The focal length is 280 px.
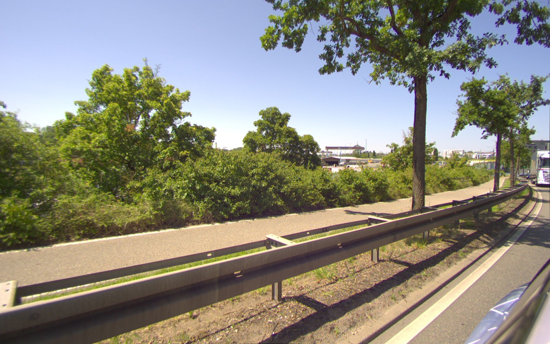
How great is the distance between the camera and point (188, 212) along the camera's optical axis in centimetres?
618

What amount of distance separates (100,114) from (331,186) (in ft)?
23.4

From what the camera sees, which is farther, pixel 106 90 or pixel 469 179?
pixel 469 179

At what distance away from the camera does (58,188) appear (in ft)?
19.8

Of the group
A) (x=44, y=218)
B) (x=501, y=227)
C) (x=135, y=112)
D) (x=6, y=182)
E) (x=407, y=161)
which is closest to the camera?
(x=44, y=218)

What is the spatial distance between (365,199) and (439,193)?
7868mm

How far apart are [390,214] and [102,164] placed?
8.53m

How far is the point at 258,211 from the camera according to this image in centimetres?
740

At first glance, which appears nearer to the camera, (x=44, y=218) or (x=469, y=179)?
(x=44, y=218)

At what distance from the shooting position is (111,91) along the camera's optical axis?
7.50 m

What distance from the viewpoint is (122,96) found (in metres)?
7.72

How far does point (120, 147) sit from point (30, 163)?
2084 mm

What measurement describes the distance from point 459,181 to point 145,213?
22.1 meters

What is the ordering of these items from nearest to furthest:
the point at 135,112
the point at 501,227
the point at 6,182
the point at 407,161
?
the point at 6,182
the point at 501,227
the point at 135,112
the point at 407,161

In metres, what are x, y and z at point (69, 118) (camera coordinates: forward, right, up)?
(8.07, -5.74, 1.36)

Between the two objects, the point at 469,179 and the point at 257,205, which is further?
the point at 469,179

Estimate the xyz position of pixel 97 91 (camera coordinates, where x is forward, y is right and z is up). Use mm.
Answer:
(8432, -5155, 2197)

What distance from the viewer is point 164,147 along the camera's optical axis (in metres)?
7.60

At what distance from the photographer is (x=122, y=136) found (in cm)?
723

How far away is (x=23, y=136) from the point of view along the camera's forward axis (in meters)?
5.28

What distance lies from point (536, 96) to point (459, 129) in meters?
13.1

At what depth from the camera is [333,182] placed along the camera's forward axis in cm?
962

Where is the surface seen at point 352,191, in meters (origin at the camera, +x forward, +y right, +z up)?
(10.12, 2.89, -0.79)
